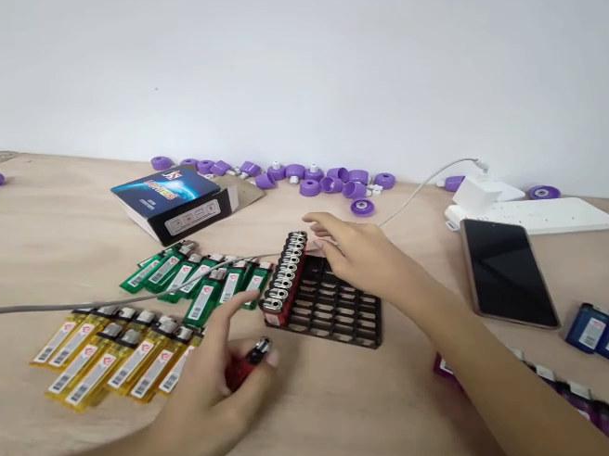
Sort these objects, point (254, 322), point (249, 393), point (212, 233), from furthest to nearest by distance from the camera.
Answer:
point (212, 233), point (254, 322), point (249, 393)

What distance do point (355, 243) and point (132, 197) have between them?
1.058 feet

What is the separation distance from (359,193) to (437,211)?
134 mm

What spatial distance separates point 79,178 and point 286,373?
0.618 m

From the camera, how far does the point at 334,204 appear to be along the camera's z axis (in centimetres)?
50.4

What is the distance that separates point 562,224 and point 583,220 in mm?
35

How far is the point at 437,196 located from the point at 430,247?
5.80 inches

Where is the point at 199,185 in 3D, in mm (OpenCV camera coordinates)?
(-158, -86, 412)

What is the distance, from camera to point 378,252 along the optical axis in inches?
10.92

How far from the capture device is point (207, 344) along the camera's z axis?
0.246m

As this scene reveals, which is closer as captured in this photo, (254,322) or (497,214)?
(254,322)

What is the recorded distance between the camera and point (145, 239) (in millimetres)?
442

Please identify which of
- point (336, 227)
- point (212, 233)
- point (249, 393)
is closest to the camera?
point (249, 393)

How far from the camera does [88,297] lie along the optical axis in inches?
14.22

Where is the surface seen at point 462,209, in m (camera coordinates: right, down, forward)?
(0.246, -0.044, 0.475)

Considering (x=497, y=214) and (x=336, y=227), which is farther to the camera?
(x=497, y=214)

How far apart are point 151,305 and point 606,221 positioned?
658mm

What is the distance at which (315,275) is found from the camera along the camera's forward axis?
0.392 meters

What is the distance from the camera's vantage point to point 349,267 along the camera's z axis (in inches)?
11.50

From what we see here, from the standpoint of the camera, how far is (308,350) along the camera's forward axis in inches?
12.94

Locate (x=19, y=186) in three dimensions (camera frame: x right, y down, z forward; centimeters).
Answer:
(-58.3, -11.0, 52.9)

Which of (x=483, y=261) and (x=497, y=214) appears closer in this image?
(x=497, y=214)

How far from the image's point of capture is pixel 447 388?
1.035 ft
